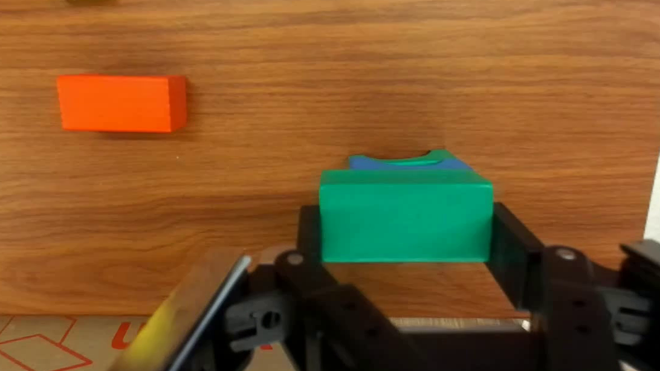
- camera-nearest of the green block @ column 405, row 219 and point column 578, row 268: Point column 578, row 268.
- point column 227, row 333 camera distance: 11 centimeters.
- point column 590, row 58 distance to camera: 26 centimeters.
